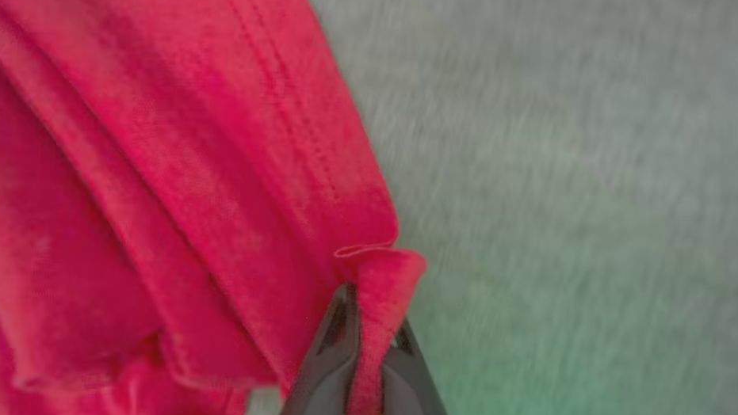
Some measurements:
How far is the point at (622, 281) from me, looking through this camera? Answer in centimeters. 9.7 cm
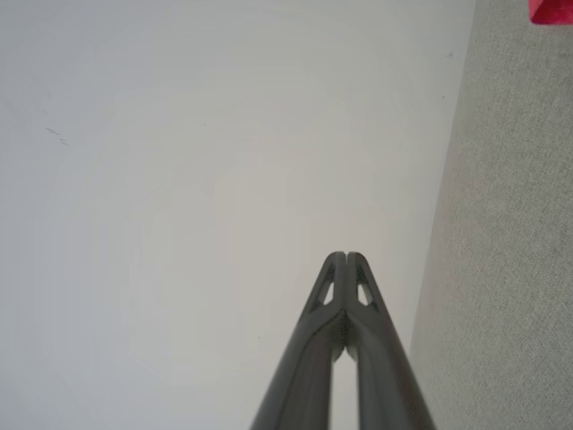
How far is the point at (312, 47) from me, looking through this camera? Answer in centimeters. 51.4 cm
